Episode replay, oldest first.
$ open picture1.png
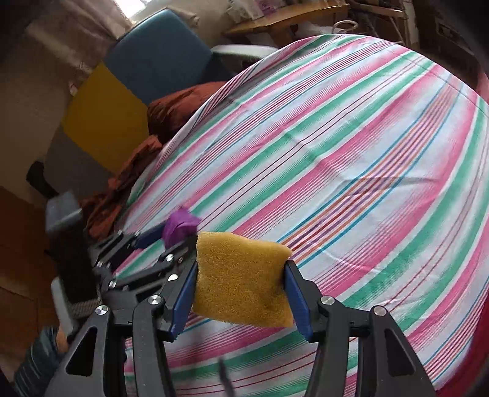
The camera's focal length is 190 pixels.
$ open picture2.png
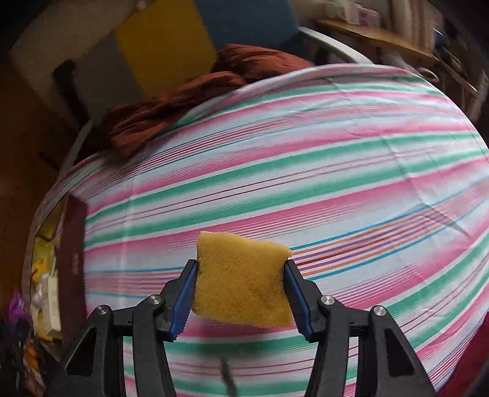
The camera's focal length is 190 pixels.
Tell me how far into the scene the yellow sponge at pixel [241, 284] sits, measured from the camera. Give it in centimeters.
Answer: 10.6 cm
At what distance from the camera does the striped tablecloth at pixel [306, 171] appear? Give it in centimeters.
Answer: 18.9 cm
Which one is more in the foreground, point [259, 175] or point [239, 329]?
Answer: point [239, 329]
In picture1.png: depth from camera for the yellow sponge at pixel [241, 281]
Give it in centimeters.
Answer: 10.5 cm
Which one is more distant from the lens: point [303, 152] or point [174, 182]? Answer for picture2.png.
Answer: point [174, 182]
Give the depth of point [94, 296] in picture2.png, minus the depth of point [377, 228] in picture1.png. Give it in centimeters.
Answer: 5.9 cm
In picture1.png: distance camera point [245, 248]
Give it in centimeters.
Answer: 10.8 cm
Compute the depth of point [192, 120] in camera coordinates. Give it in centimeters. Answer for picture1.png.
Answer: 30.5 cm
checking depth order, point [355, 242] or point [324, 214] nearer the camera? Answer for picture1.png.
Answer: point [355, 242]
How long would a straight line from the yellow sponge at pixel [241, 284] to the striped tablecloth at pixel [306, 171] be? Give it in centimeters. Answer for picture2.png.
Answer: 13.9 cm
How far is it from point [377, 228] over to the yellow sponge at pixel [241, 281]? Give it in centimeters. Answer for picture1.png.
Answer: 12.0 cm
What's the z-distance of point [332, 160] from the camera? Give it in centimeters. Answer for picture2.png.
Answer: 18.6 cm
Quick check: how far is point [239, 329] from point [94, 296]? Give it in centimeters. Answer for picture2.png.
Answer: 21.4 cm
